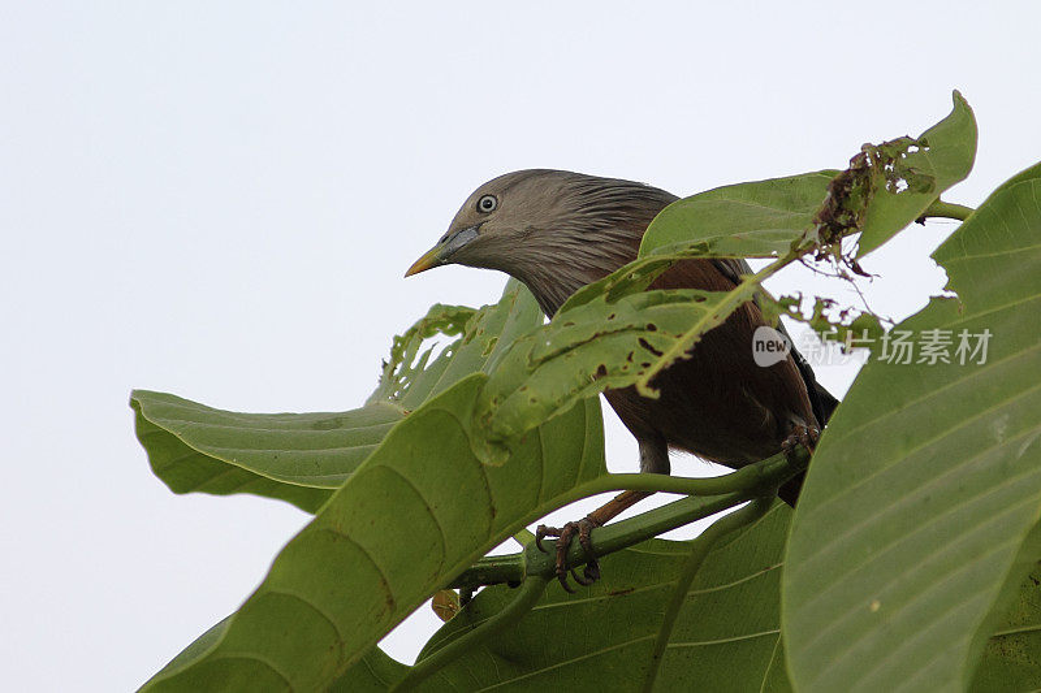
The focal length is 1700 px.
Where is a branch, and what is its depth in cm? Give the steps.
Pixel: (644, 523)
Edges: (449, 585), (808, 455)
Span in pixels = √((808 − 449)² + (585 − 455)²) = 382 px
Real span ≈ 7.5 cm
Depth = focal length × real span ÷ span in pixels = 1700 × 7.5 ÷ 382 = 33.4 cm
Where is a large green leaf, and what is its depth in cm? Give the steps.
Pixel: (322, 438)
Edges: (162, 477), (540, 321)
Span in pixels = √((540 − 162)² + (477 − 321)²) = 409 px
Real span ≈ 9.5 cm
Depth = focal length × real span ÷ span in pixels = 1700 × 9.5 ÷ 409 = 39.5 cm
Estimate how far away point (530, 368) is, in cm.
29.2
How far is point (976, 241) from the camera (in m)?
0.298
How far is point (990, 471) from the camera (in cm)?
27.8
